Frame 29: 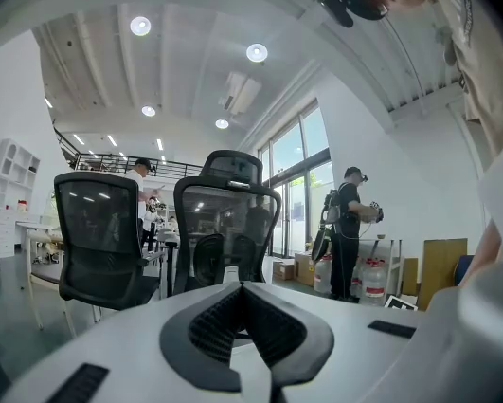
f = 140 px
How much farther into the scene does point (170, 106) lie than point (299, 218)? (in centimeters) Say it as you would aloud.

Fifty-nine centimetres.

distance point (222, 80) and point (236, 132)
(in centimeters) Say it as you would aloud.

Two hundred thirty-six centimetres.

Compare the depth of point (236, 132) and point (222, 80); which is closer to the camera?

Point (222, 80).

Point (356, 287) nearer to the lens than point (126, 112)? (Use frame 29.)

Yes.

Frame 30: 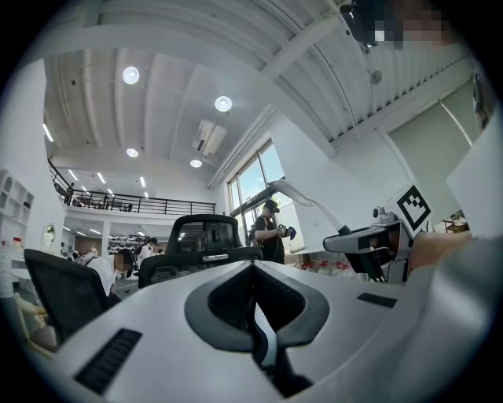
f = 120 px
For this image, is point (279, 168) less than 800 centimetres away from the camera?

Yes.

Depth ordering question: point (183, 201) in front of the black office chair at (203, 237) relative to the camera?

No.

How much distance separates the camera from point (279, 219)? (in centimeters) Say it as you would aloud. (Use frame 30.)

Three hundred fifty-one centimetres.

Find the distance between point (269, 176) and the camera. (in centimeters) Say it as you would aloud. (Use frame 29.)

Five hundred eighteen centimetres.

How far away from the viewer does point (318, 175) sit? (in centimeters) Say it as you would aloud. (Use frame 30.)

Two hundred thirty-one centimetres.

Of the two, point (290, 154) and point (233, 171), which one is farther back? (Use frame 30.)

Point (233, 171).

